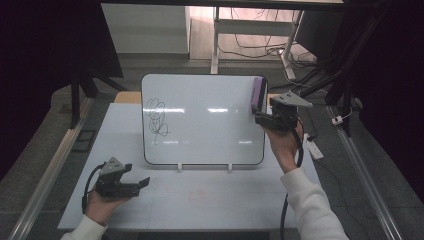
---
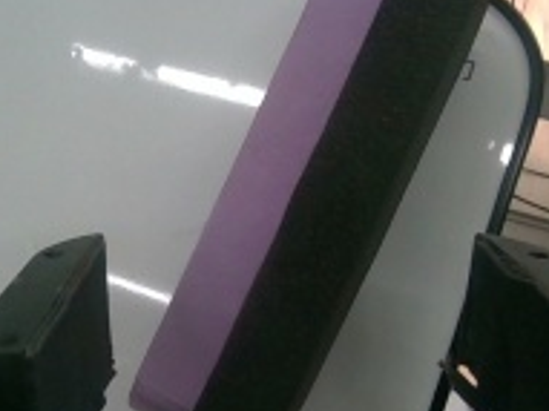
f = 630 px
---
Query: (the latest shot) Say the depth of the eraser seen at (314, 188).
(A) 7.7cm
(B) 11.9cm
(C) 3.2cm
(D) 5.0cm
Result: B
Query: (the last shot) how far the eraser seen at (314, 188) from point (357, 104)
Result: 1.7cm
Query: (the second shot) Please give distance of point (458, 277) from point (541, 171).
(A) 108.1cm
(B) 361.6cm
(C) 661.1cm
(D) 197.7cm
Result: D
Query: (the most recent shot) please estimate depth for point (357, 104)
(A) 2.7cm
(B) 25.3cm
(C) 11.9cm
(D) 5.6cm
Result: C
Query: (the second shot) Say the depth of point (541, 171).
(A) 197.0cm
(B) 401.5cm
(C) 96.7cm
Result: A
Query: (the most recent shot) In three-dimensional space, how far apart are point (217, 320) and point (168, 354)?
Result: 1.2cm
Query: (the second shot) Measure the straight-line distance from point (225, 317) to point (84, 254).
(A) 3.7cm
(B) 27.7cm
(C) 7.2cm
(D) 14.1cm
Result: A
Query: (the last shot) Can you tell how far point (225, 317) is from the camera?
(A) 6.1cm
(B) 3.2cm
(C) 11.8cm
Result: C
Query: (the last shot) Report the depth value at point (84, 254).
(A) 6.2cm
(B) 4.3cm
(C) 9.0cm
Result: C
